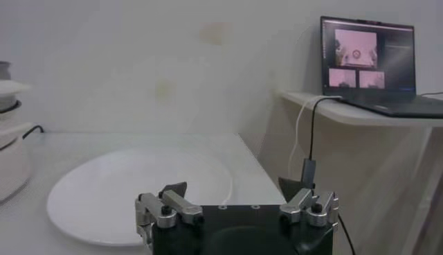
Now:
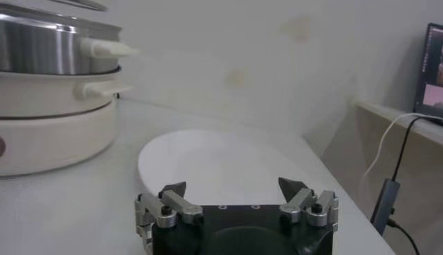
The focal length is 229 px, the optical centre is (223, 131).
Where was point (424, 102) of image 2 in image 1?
[330, 84]
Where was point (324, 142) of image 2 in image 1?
[259, 135]
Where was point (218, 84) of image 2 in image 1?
[146, 100]
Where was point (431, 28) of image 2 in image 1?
[323, 20]
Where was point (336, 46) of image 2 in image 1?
[249, 46]
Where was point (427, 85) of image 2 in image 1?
[330, 69]
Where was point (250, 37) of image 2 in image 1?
[167, 50]
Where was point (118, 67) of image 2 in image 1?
[17, 103]
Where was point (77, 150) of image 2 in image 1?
out of view
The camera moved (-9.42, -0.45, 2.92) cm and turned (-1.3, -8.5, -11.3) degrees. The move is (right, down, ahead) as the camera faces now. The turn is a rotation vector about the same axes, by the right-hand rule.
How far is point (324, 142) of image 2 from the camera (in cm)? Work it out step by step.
Same point in image 1: (259, 135)
Lens distortion: small
Without the rotation = (259, 135) rotated by (1.3, 8.5, 11.3) degrees = (294, 141)
Shift in x = 294 - 324 = -30 px
Pixels from centre = 294 - 223 = 71 px
Depth = (focal length * move right - pixels from centre * move ahead) / shift = (229 * (-9.42) - 71 * 2.92) / (-30) = (-2157.18 - 207.32) / (-30) = -2364.5 / (-30) = 78.8 cm
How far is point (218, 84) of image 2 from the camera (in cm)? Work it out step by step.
Same point in image 1: (146, 100)
Lens distortion: small
Without the rotation = (146, 100) rotated by (1.3, 8.5, 11.3) degrees = (190, 85)
Shift in x = 190 - 218 = -28 px
Pixels from centre = 190 - 223 = -33 px
Depth = (focal length * move right - pixels from centre * move ahead) / shift = (229 * (-9.42) - (-33) * 2.92) / (-28) = (-2157.18 - (-96.36)) / (-28) = -2060.82 / (-28) = 73.6 cm
